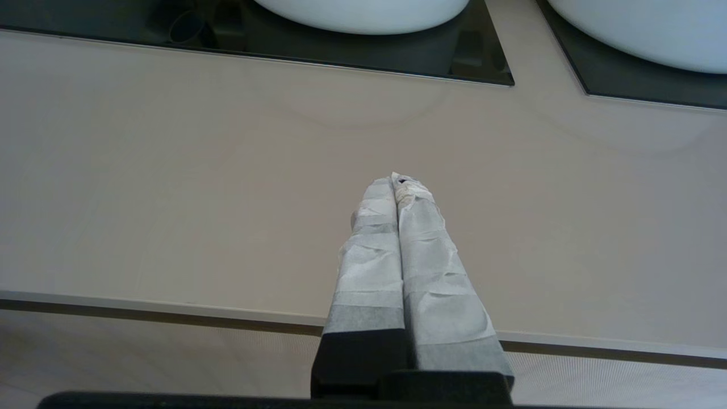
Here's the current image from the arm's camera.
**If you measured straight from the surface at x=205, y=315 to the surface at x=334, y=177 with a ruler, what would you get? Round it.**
approx. 14 centimeters

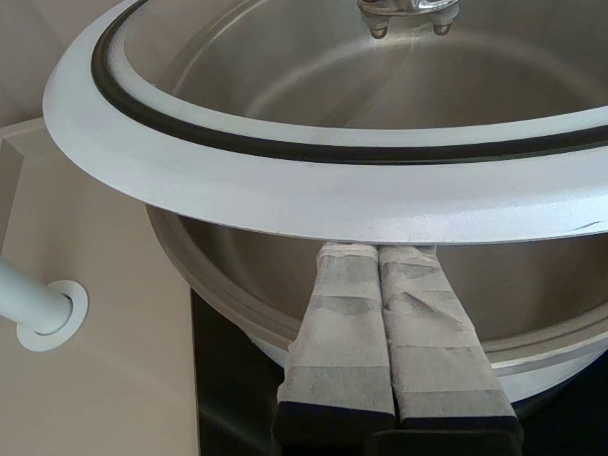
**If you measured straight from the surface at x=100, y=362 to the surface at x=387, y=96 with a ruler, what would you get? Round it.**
approx. 31 centimeters

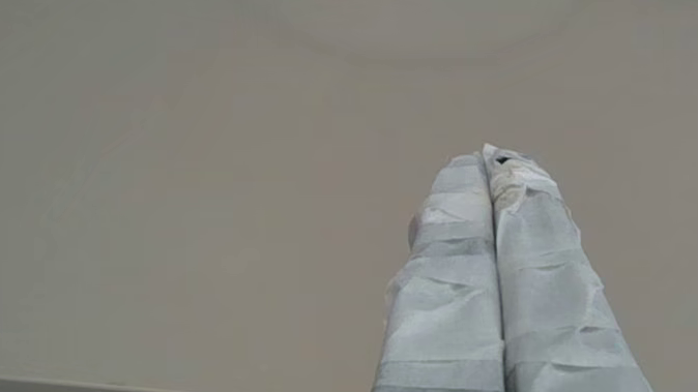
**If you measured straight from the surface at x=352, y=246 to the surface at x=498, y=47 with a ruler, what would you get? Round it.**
approx. 15 centimeters

